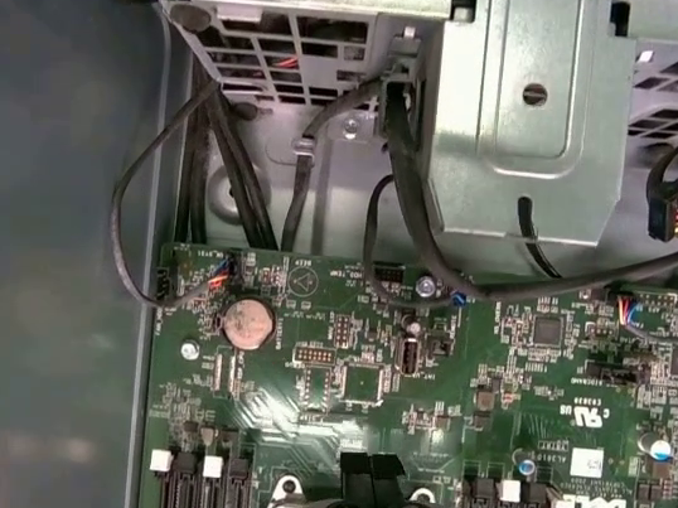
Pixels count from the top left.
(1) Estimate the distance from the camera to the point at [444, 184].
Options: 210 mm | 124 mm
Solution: 124 mm
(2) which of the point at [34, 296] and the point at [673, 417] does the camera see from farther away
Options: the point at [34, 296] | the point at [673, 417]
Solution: the point at [673, 417]
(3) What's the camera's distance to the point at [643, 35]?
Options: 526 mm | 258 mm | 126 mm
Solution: 126 mm
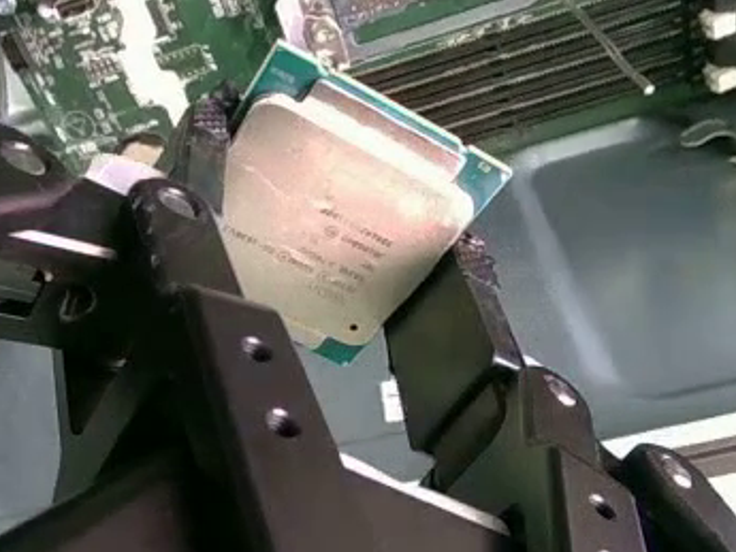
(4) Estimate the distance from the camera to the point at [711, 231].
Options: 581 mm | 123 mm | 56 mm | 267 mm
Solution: 267 mm
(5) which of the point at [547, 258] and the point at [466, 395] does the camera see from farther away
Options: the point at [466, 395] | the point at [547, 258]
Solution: the point at [547, 258]
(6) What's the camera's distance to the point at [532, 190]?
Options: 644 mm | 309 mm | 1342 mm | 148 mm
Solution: 309 mm
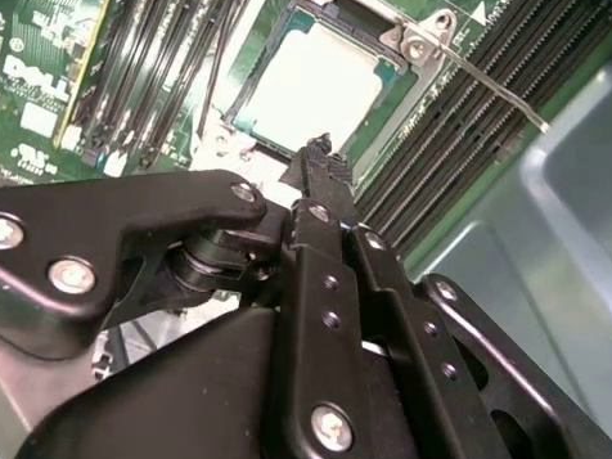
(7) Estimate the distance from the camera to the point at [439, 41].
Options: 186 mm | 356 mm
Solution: 186 mm
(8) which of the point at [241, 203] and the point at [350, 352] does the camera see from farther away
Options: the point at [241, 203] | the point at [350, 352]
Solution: the point at [241, 203]
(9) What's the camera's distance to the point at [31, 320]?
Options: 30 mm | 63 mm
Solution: 63 mm
